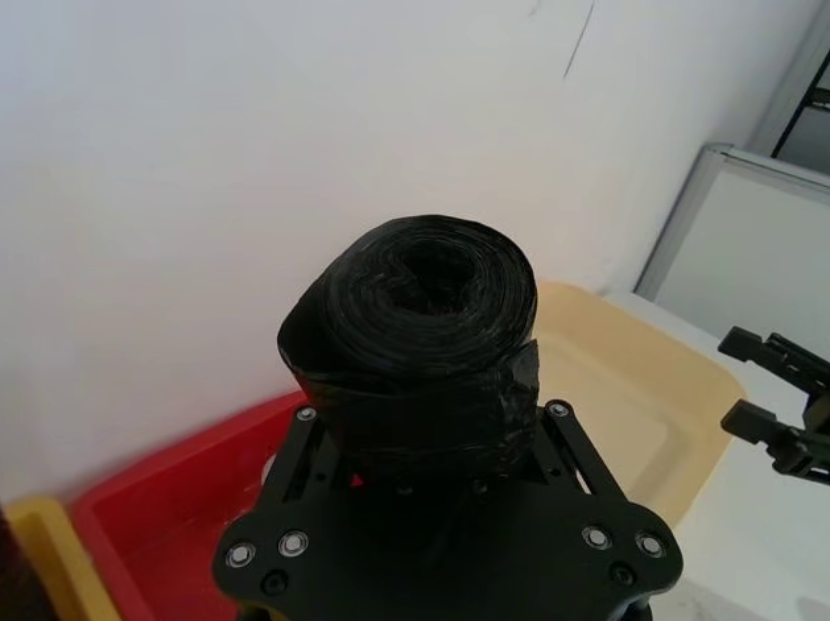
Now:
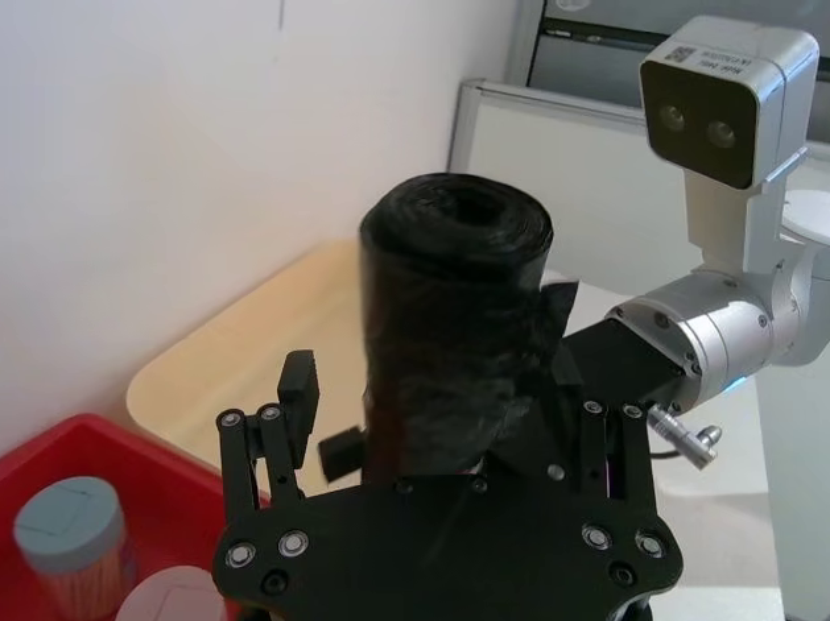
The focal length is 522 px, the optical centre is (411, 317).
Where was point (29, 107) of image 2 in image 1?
[362, 126]
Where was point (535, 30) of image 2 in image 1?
[798, 99]
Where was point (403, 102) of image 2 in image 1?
[643, 158]
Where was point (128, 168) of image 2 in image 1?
[410, 186]
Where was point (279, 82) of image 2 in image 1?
[545, 126]
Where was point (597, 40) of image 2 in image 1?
out of view
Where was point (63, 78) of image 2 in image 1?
[392, 105]
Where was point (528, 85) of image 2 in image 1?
[775, 155]
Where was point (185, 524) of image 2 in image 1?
hidden
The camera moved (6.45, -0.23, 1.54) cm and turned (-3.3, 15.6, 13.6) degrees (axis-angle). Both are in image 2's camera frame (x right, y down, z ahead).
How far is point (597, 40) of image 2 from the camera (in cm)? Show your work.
In image 1: out of view, so can't triangulate
Depth by eye ≈ 95.6 cm
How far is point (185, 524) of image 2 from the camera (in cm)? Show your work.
In image 1: hidden, so can't triangulate
Depth by eye ≈ 36.8 cm
